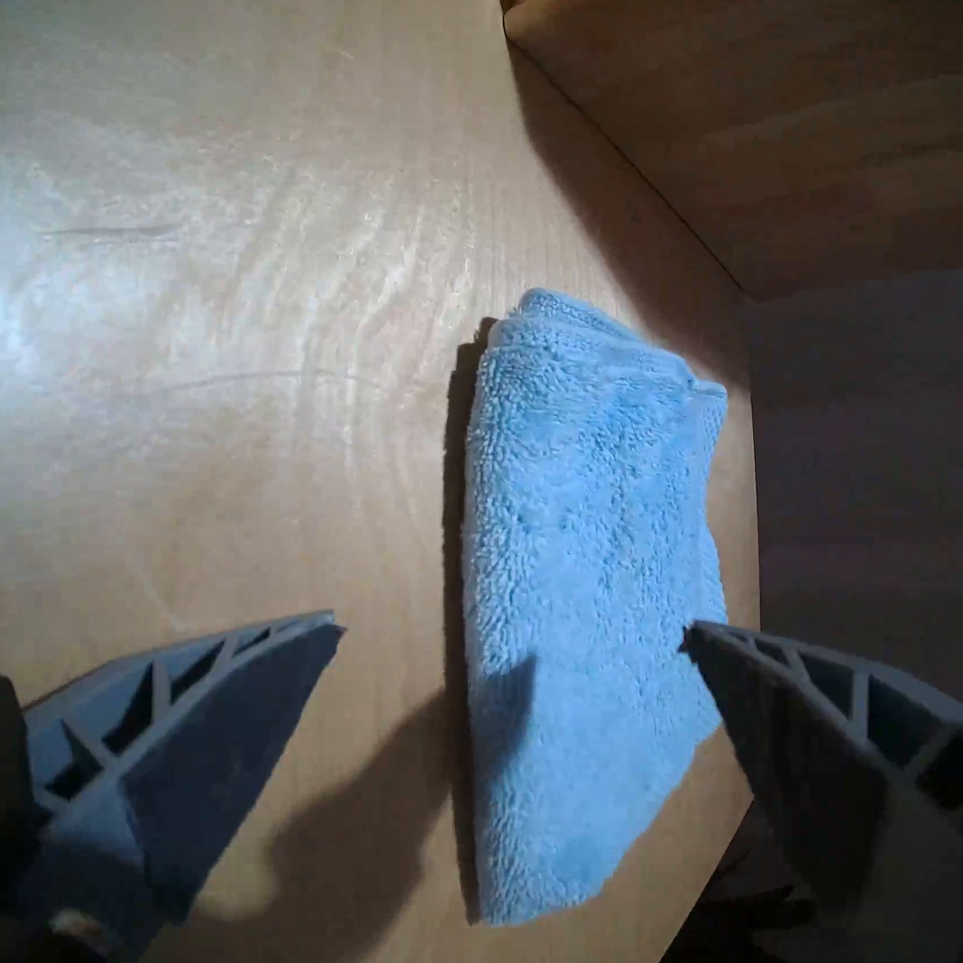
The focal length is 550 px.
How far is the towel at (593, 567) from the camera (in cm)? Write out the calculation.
Physical size ≈ 20.6 cm
Edge pixels: (592, 897), (595, 308)
Apparent size = √((595 - 592)² + (897 - 308)²) = 589 px
Depth = focal length × physical size / apparent size = 550 × 20.6 / 589 = 19.2 cm
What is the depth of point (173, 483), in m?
0.097
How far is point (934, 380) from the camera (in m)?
0.822
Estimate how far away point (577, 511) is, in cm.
18.2
